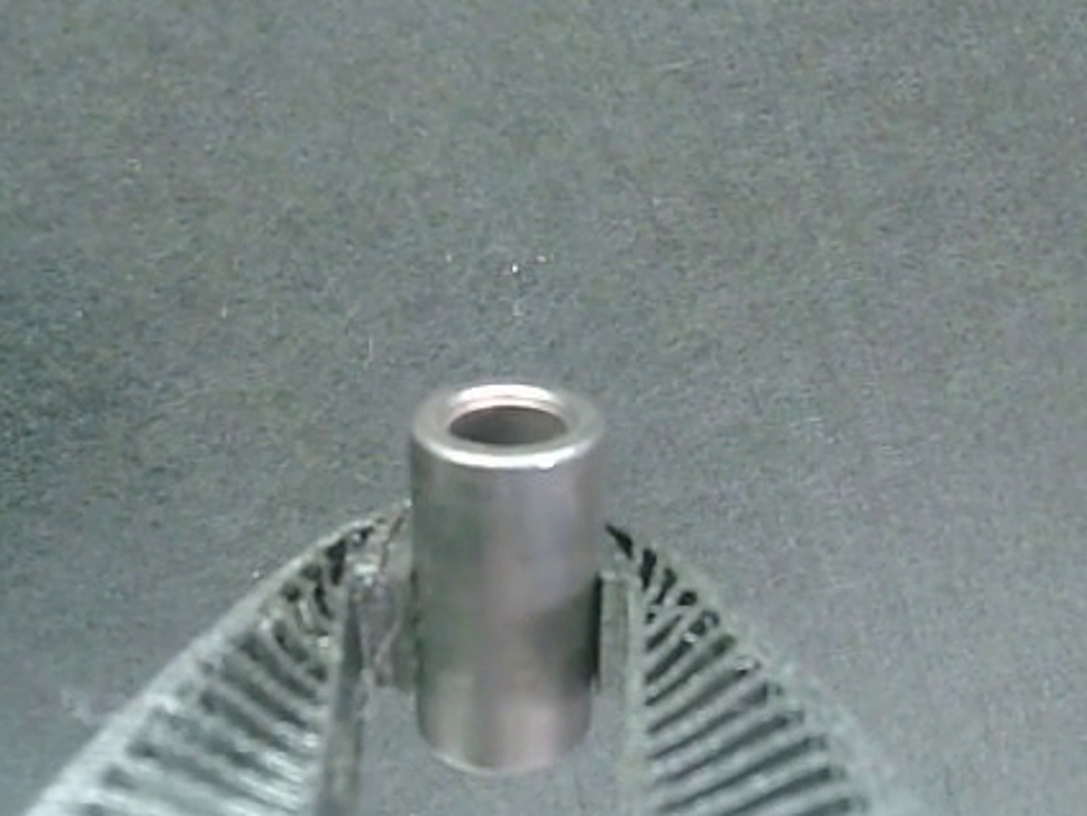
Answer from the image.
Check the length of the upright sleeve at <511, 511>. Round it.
about 4 cm

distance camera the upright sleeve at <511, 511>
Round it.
about 11 cm

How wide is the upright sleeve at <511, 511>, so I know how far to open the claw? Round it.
about 2 cm

